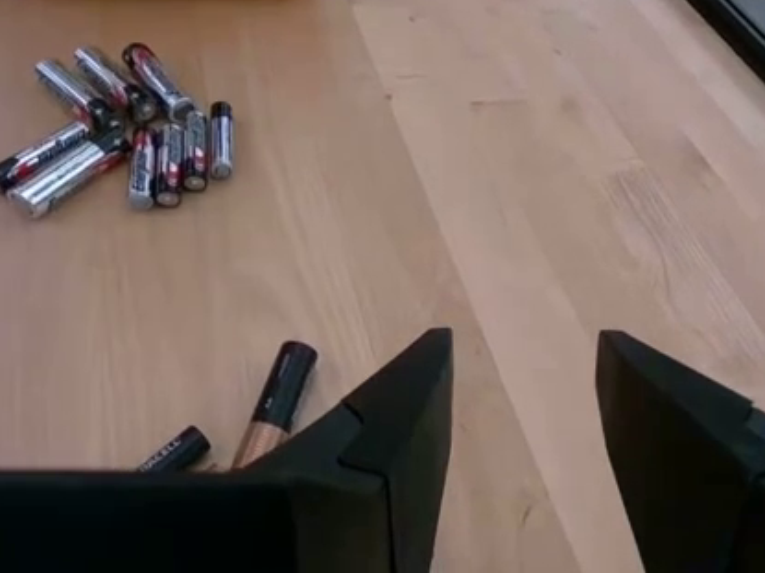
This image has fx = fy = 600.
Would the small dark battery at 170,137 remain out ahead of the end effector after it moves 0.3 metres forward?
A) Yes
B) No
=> B)
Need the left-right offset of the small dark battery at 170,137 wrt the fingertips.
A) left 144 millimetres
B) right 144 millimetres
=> A)
